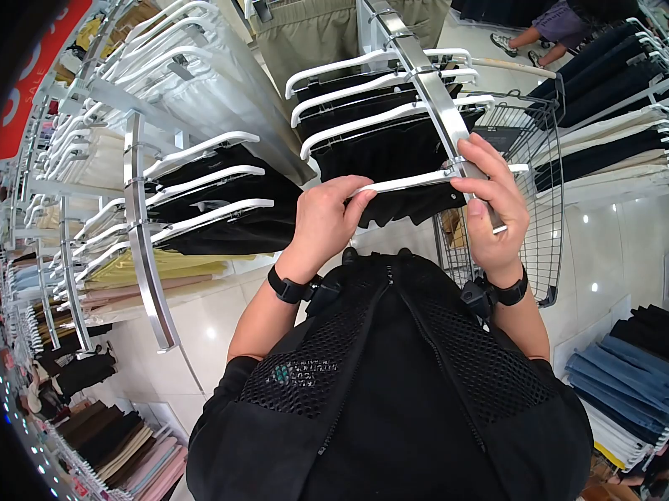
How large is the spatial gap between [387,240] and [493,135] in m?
0.870

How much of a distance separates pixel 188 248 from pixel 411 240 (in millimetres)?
1218

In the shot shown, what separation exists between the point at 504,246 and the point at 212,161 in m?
0.519

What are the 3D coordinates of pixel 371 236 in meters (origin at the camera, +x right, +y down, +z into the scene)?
(0.209, -0.079, 1.458)

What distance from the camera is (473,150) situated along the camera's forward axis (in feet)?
0.684

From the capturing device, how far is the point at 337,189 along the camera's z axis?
319 millimetres

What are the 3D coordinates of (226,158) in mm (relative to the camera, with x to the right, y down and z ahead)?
(-222, -184, 464)

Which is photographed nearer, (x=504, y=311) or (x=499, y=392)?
(x=499, y=392)

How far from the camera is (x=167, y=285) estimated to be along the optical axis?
1003mm

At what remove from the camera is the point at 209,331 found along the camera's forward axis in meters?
1.638

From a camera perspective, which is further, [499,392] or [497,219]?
[497,219]

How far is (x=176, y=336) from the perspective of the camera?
31.3cm

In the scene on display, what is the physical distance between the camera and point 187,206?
0.506 metres

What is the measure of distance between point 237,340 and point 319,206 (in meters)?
0.259

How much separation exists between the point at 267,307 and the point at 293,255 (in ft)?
0.292

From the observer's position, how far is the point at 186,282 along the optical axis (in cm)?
112.0

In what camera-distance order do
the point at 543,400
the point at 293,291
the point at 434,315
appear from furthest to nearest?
the point at 293,291
the point at 434,315
the point at 543,400

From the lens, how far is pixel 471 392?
180 millimetres

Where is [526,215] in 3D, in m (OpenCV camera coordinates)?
(0.194, -0.038, 0.207)

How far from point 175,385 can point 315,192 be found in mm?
2246

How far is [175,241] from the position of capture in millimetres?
494

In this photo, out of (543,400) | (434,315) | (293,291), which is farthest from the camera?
(293,291)

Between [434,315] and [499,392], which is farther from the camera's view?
[434,315]
